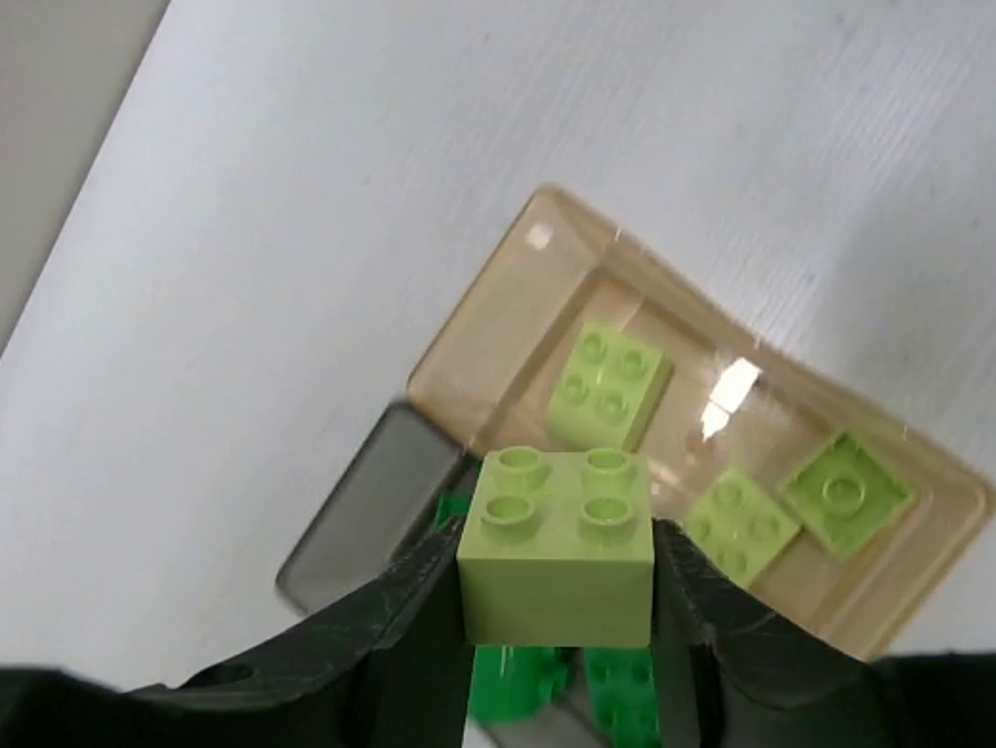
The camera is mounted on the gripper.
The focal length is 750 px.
What does the green brick near (556, 537) measure across?
Answer: 3.1 centimetres
Determine the distance from the green brick near (556, 537) to the amber bin near (747, 407).
Answer: 16.5 centimetres
Please tell me the depth of the amber bin near (747, 407) as seen from the camera.
Answer: 27.1 centimetres
